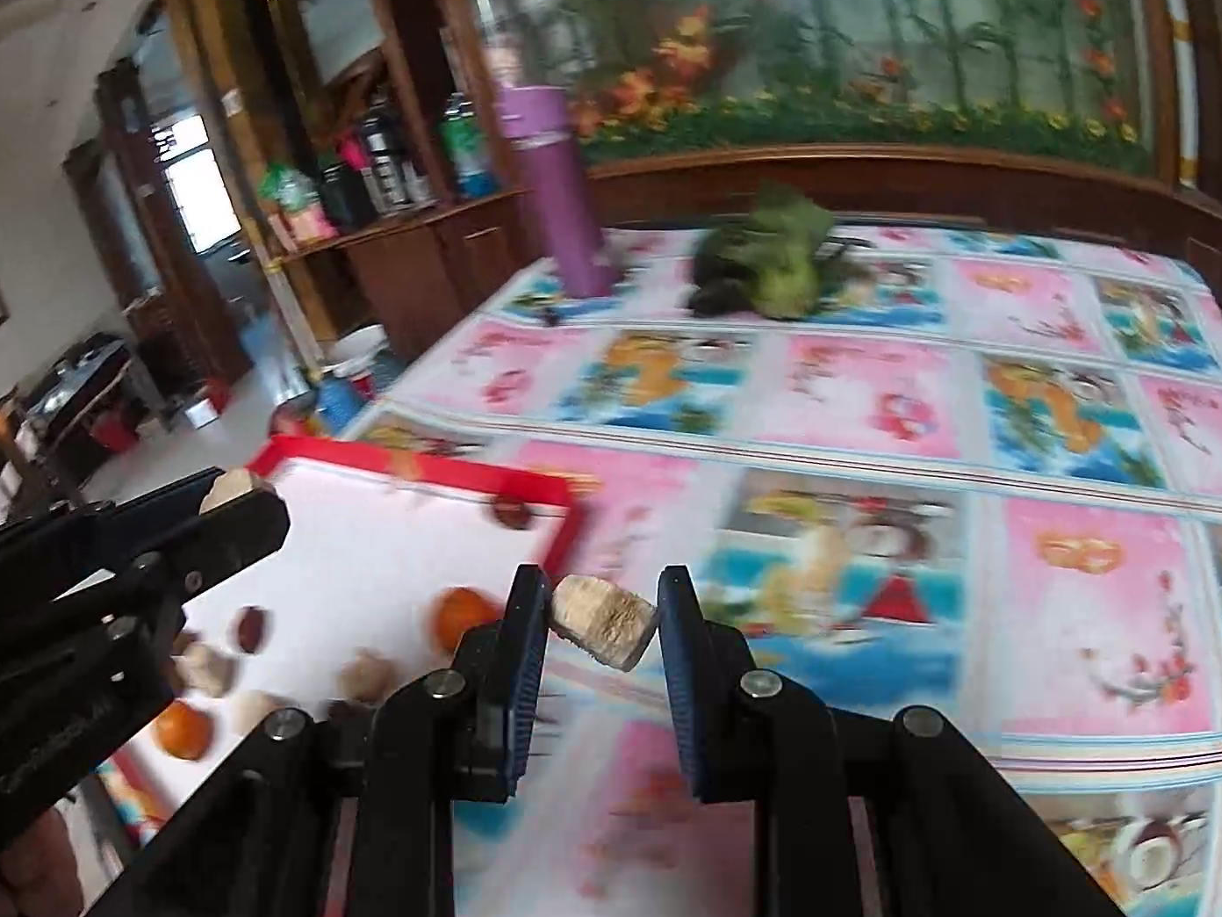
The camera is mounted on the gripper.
Prompt: Okay, and how long is the pale chunk in metres? Number only.
Response: 0.023

Prompt: What's the depth to the pale chunk in metres? Number only.
Response: 0.105

